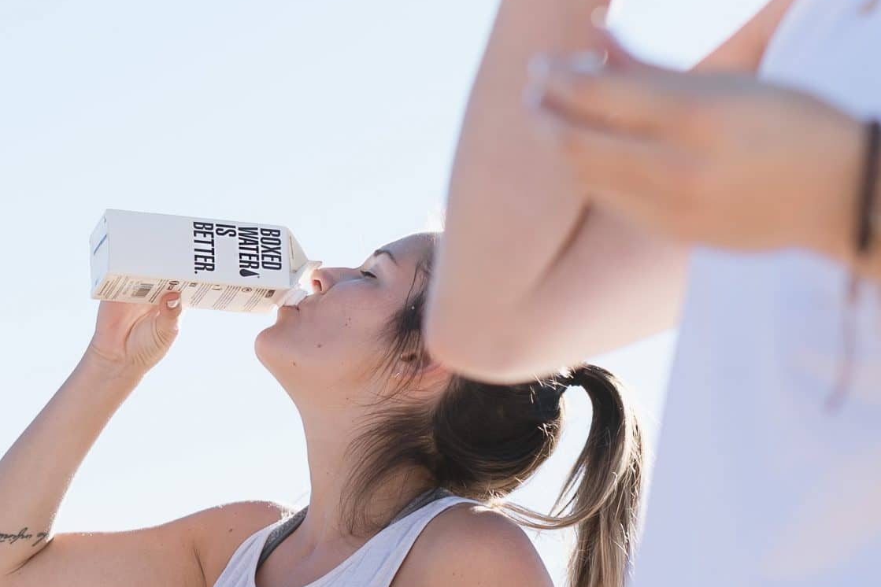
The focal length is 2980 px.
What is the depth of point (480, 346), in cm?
169.1
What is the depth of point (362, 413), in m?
2.654
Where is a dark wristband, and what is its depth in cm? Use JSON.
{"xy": [868, 186], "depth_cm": 136.8}
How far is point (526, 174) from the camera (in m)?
1.642
